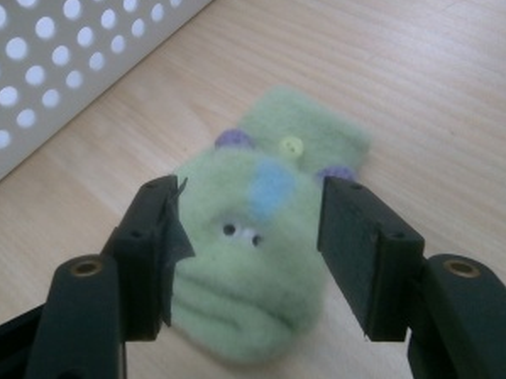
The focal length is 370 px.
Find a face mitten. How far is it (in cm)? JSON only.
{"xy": [261, 247], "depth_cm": 13.4}
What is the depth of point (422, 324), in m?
0.068
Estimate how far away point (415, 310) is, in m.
0.070
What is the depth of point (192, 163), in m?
0.167
